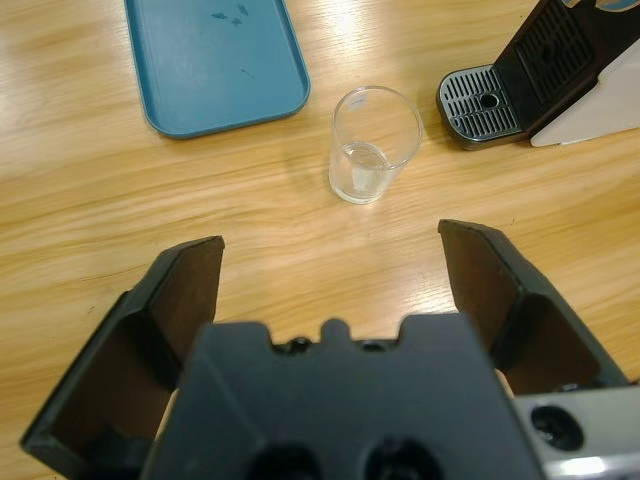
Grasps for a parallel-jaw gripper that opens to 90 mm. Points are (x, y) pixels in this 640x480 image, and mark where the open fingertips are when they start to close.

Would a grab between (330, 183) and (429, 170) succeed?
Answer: No

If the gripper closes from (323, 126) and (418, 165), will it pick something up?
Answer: Yes

